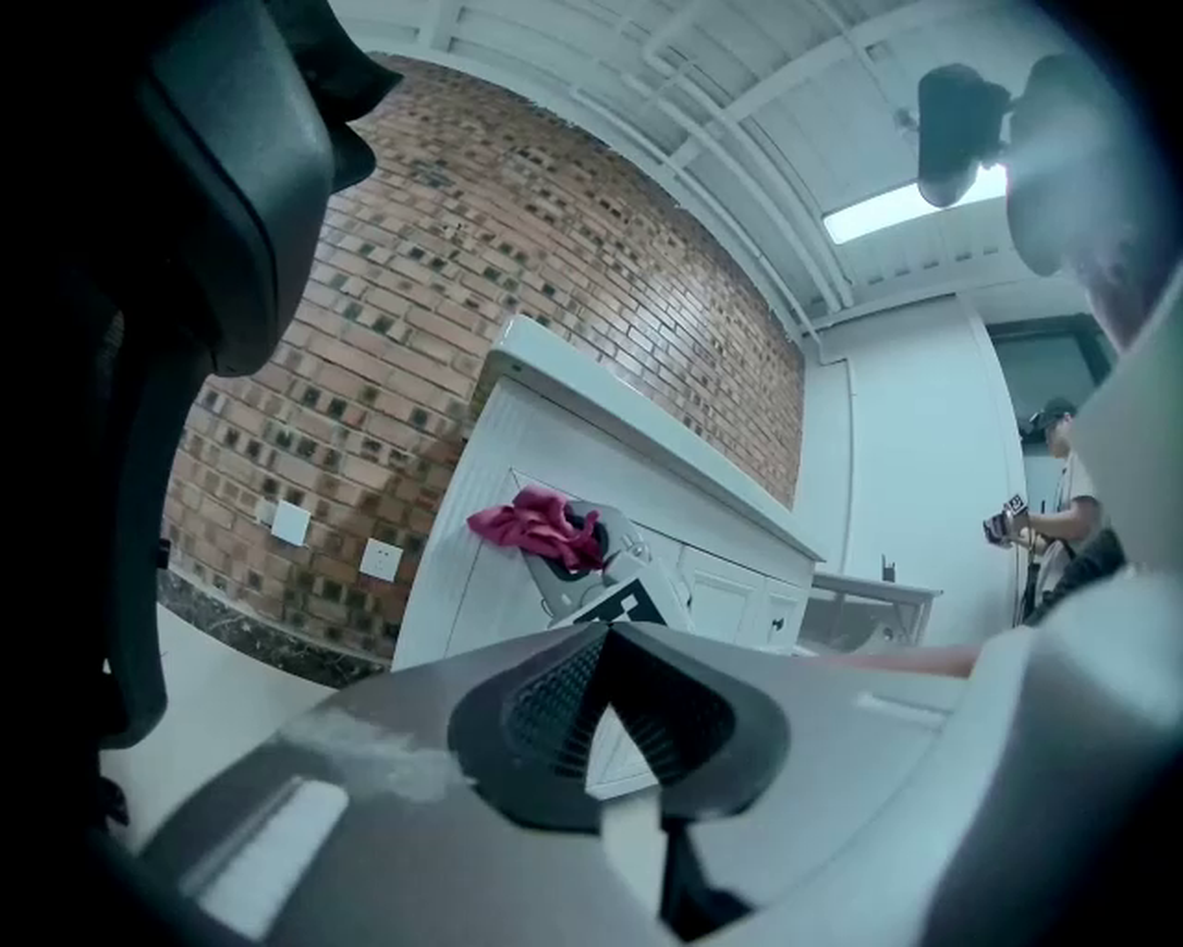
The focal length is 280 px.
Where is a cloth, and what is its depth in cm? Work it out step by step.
Position in the image: (538, 526)
Endpoints: (531, 555), (556, 492)
Span in pixels = √((556 − 531)² + (555 − 492)²) = 68 px
Physical span ≈ 6.1 cm
Depth = focal length × physical span ÷ span in pixels = 280 × 6.1 ÷ 68 = 25.1 cm
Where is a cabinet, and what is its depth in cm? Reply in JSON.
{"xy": [466, 539], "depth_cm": 25.8}
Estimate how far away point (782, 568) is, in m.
0.607
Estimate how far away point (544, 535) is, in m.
0.239
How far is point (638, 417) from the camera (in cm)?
31.8
